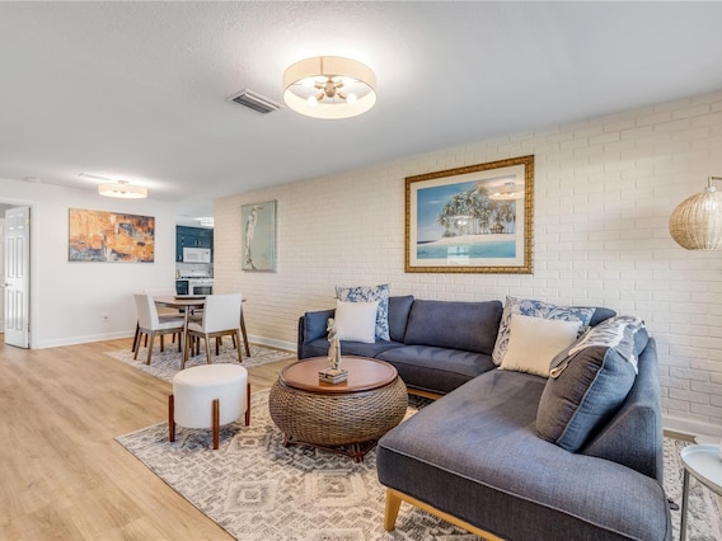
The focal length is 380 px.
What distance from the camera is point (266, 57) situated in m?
2.10

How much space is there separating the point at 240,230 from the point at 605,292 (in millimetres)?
4937

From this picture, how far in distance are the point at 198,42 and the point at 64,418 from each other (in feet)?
9.35

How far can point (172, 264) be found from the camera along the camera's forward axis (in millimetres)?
6798

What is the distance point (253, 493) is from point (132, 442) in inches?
42.6

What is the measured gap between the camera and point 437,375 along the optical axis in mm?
2889

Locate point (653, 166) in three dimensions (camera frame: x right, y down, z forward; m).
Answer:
(2.13, -0.75, 2.79)

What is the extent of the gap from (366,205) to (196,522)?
3.45 metres

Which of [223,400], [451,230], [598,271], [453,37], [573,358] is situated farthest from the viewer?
[451,230]

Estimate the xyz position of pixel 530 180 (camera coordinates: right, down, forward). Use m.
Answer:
(1.47, -0.78, 3.32)

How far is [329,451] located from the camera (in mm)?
2337

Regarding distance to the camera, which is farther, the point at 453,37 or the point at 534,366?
the point at 534,366

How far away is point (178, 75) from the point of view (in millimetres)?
2301

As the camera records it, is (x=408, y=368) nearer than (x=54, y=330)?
Yes

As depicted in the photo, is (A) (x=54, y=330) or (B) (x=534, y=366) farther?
(A) (x=54, y=330)

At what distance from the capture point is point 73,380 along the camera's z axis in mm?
3798

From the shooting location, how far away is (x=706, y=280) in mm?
2623

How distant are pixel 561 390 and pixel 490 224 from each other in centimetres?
227

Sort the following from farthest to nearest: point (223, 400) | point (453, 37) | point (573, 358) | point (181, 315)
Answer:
point (181, 315) > point (223, 400) > point (453, 37) > point (573, 358)

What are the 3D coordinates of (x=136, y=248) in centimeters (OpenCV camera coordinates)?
(-379, -38, 635)

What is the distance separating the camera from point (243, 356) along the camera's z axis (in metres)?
4.88

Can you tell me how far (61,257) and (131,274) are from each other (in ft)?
3.26

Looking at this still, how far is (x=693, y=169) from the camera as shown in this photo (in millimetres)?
2663
